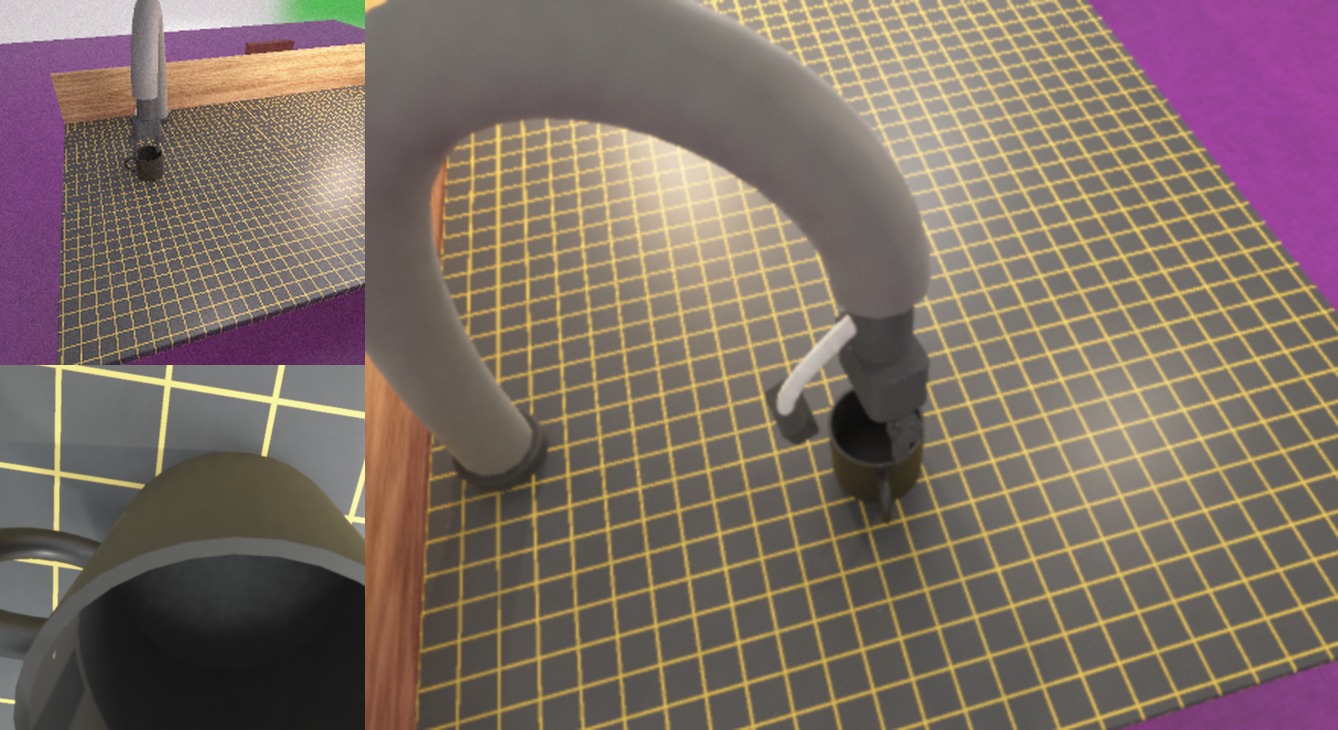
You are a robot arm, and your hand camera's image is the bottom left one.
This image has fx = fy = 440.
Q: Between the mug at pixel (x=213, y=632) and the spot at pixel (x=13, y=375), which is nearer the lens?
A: the spot at pixel (x=13, y=375)
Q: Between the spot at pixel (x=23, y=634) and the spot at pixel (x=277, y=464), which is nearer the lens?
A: the spot at pixel (x=23, y=634)
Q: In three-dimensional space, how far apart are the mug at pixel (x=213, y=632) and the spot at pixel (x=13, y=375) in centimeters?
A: about 11.2cm
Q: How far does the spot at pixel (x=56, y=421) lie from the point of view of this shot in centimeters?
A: about 14.9cm
